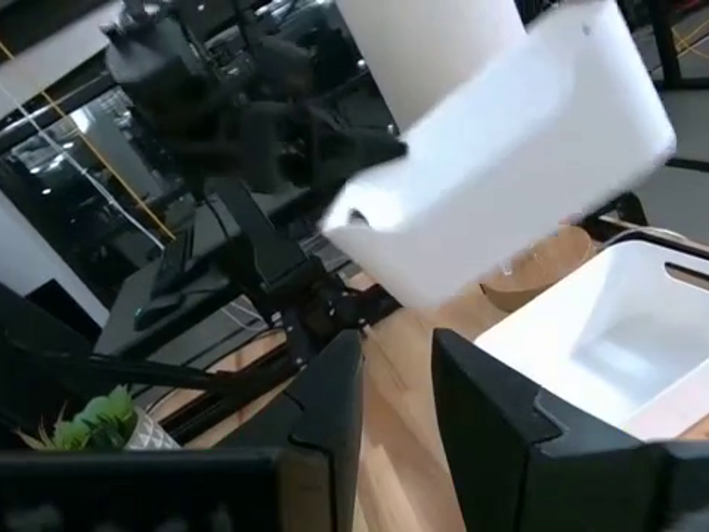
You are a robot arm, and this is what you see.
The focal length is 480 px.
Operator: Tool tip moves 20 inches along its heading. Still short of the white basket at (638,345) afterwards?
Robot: no
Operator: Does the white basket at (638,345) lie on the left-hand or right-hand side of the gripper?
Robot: right
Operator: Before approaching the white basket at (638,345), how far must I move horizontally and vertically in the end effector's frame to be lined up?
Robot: 10.0 inches right, then 6.7 inches down
